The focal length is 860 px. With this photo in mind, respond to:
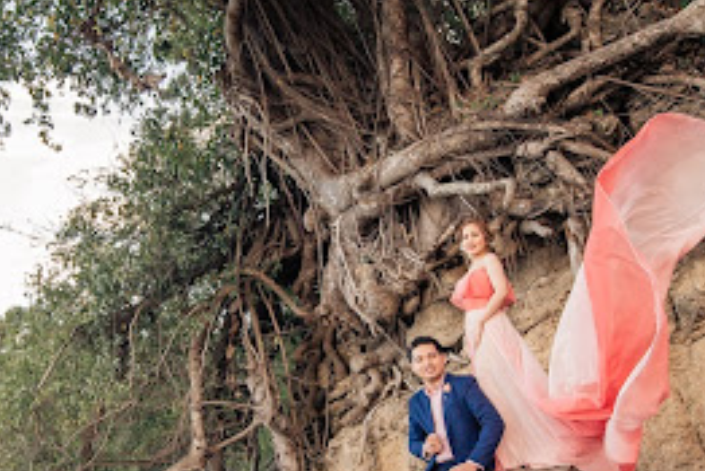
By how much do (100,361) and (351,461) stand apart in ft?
11.3

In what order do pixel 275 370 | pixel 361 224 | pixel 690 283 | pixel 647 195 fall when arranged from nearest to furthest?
1. pixel 647 195
2. pixel 690 283
3. pixel 361 224
4. pixel 275 370

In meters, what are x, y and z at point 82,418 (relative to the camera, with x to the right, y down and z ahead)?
(-3.52, 2.37, 10.60)

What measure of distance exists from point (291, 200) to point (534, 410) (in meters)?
5.13

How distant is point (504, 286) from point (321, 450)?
4.97 metres

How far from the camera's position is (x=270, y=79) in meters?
9.11

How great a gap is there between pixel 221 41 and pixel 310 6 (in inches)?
39.8

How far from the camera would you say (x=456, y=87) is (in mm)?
8531

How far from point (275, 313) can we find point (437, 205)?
10.2ft

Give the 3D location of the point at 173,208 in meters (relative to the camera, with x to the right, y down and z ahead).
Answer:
(-2.13, -0.31, 10.03)

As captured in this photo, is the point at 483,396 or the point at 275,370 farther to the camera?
the point at 275,370

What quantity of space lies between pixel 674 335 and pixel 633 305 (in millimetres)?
1955

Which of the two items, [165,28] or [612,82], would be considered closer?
[612,82]

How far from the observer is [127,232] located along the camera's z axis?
987 cm

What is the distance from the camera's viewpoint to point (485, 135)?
7500mm

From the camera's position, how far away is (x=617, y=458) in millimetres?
5047

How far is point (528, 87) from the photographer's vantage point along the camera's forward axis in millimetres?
7480

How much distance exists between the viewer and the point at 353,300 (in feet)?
28.1

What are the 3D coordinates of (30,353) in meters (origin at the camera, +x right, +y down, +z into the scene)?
(-4.08, 1.48, 10.33)

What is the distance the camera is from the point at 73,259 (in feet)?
32.2

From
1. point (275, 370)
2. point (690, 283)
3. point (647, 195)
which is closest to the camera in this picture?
point (647, 195)

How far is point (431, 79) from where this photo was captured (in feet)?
28.6

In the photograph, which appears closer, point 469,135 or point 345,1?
point 469,135
